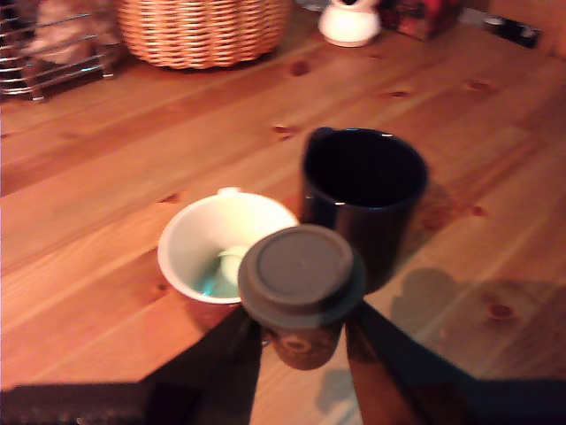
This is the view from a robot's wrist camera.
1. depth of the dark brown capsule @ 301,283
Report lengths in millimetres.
99 mm
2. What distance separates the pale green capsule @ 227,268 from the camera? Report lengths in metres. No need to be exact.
0.29 m
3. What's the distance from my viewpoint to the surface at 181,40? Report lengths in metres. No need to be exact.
0.48 m
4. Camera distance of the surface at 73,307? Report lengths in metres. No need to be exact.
0.29 m
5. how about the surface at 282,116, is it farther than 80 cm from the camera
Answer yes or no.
No
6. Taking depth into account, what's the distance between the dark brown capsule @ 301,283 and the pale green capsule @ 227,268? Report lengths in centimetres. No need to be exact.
19 cm
